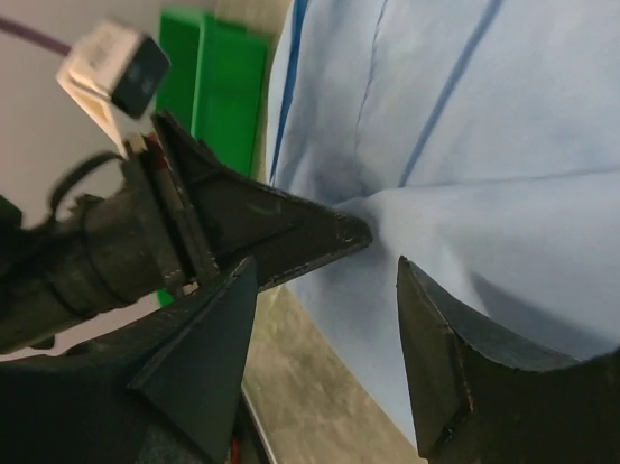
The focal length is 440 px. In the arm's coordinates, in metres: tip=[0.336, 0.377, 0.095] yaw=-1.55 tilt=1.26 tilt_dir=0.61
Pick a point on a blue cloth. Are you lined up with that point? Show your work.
Blue cloth: at (484, 102)
Going straight down, the gripper lands at: (486, 262)
Offset right in the image ~ 0.002 m
Offset up in the image ~ 0.068 m
Image right, in the arm's axes = (cos(yaw), sin(yaw)) = (cos(-1.55), sin(-1.55)) = (0.021, -1.000)
Image up, in the arm's axes = (-sin(yaw), cos(yaw)) = (1.000, 0.021)
Move = offset right * image right + offset up * image up = 0.002 * (0.021, -1.000) + 0.068 * (1.000, 0.021) = (0.068, -0.001) m
New position = tip + move = (0.336, 0.377) + (0.068, -0.001) = (0.404, 0.376) m
Distance to move = sqrt(0.068**2 + (-0.001)**2) = 0.068 m
Lined up (within 0.02 m)? 0.068 >= 0.02, so no
